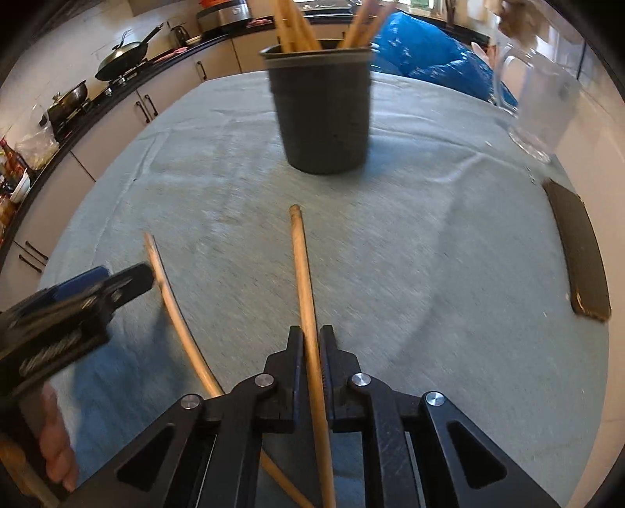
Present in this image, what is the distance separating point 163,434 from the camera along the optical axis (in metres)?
0.048

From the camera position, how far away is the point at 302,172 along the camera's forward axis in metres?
0.185

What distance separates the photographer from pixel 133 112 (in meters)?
0.650

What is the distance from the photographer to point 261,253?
15.5cm

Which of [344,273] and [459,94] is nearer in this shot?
[344,273]

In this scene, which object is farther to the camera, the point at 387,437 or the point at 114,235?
the point at 114,235

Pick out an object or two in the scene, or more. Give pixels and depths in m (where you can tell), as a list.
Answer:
- wooden utensil handle (302, 269): 0.143 m
- clear glass jug (534, 101)
- dark phone (578, 254)
- dark grey utensil holder (322, 105): 0.127 m

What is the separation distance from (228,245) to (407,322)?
12.6 cm

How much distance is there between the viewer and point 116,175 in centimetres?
24.8

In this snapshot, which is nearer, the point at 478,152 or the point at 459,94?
the point at 478,152

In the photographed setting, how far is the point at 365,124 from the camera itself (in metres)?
0.153

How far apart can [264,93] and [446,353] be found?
378 millimetres

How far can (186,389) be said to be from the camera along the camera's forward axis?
4.70 inches

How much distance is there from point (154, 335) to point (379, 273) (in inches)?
6.10

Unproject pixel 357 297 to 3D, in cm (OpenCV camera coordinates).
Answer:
(2.8, 1.6, 13.4)

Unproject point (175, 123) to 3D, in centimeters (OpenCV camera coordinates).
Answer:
(-21.0, -23.3, 28.5)

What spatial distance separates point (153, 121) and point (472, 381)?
56.1 cm

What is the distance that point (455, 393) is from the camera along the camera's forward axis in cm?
10.2
